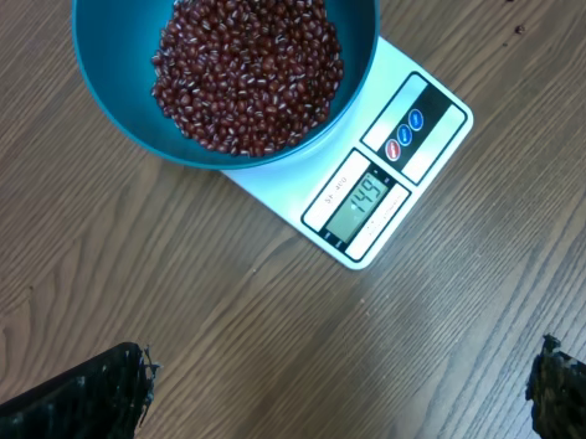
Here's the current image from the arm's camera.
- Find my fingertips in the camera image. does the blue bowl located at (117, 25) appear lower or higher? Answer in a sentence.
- In the camera image, the blue bowl located at (117, 25) appears higher than the fingertips.
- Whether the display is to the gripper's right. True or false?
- true
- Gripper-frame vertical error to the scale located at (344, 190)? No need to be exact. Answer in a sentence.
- It's 37 millimeters down in the gripper's frame.
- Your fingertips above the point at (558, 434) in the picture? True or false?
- True.
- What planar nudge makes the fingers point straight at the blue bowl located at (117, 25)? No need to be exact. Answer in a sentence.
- Adjust 139 millimeters left and 74 millimeters up.
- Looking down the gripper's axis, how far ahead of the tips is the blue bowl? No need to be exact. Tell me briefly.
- Approximately 203 millimeters.
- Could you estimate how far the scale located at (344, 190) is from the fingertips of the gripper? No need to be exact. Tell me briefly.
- Around 212 millimeters, I'd say.
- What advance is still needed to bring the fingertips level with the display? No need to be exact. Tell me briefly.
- 210 millimeters in the pointing direction.
